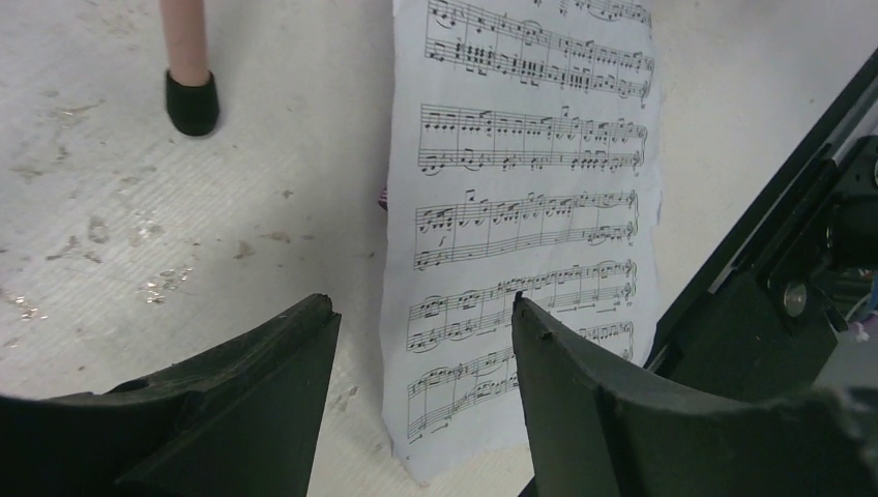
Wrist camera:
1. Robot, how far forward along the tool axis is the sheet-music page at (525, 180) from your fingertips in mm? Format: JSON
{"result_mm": 97}
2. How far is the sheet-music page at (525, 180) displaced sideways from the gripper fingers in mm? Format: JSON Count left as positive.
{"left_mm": -50}
